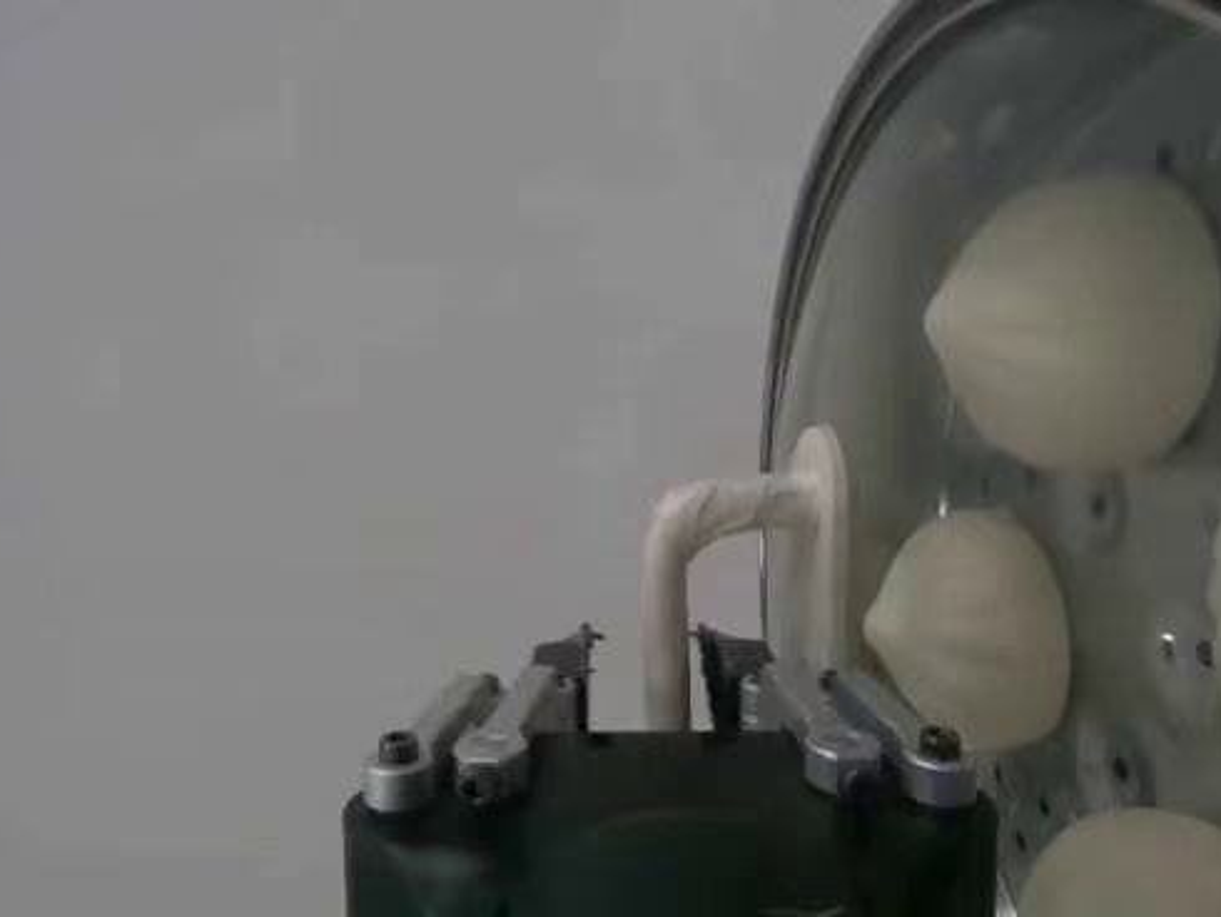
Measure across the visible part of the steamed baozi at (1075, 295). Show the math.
True span: about 7.2 cm
Endpoints: (1075, 178), (1075, 472)
Span in pixels = 472 - 178 = 294 px
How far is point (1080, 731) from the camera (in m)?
0.234
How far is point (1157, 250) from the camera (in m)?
0.181
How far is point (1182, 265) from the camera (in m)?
0.181
